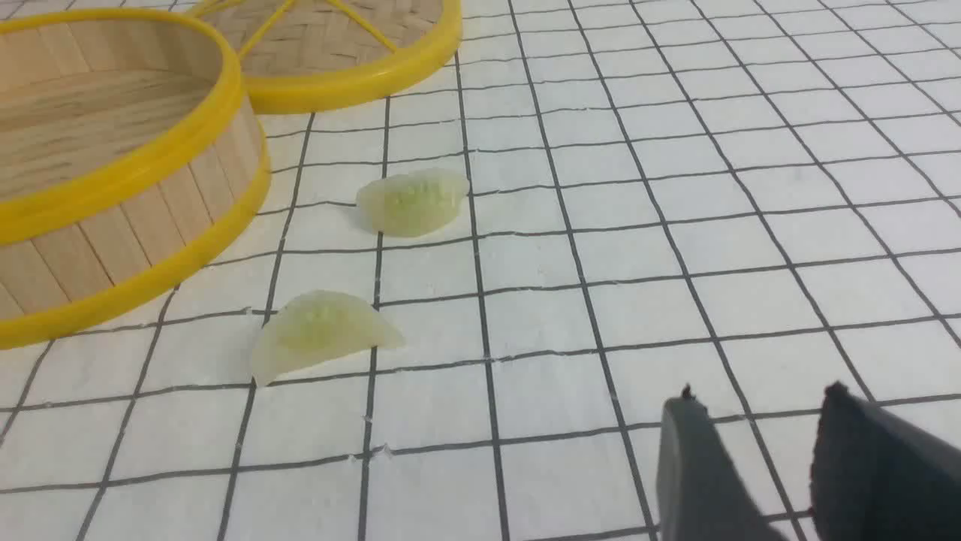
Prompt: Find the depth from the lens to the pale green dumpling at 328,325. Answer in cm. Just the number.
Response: 28.6

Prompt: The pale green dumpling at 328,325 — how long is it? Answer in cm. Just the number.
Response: 5.4

